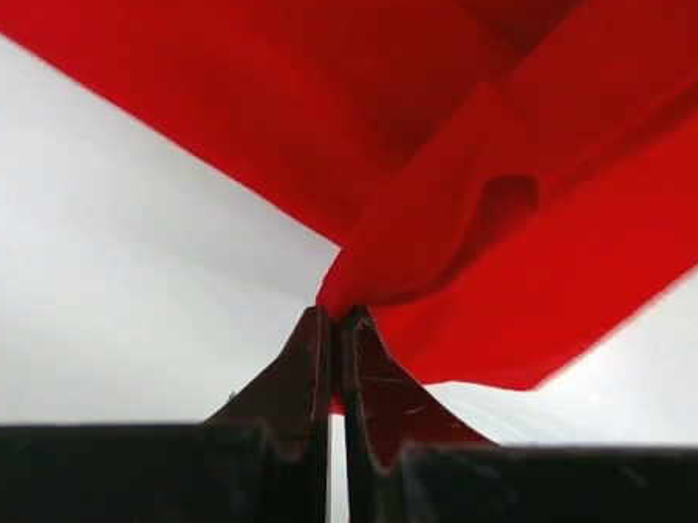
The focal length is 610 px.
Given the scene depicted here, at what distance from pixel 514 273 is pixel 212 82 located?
124 millimetres

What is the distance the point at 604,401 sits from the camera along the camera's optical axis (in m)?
0.254

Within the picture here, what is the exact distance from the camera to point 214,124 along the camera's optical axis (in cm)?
22.3

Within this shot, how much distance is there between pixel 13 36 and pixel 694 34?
0.756 ft

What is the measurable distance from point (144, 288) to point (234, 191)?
69 millimetres

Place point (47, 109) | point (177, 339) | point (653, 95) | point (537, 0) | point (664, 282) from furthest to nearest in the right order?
point (177, 339), point (47, 109), point (664, 282), point (537, 0), point (653, 95)

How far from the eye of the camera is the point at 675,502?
0.032 metres

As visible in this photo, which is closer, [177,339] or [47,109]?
[47,109]

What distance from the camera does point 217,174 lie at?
24.0 cm

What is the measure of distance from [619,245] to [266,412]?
150mm

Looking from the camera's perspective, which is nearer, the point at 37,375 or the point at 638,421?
the point at 638,421

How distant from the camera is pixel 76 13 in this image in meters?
0.215

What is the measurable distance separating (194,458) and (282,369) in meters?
0.069

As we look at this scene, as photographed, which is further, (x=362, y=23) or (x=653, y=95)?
(x=362, y=23)

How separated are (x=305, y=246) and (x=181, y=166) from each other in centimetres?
6.0

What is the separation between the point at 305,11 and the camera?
19.7cm

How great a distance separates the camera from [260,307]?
0.870 feet

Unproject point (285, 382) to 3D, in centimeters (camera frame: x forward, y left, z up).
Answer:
(9.5, 1.0, -1.9)

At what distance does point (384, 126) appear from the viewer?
208 millimetres

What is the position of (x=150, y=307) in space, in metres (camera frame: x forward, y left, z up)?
(0.277, 0.091, -0.021)

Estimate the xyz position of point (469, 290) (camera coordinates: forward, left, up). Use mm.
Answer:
(198, -39, -9)

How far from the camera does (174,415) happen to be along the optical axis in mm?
306

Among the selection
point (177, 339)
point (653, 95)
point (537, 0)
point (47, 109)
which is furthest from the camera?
point (177, 339)
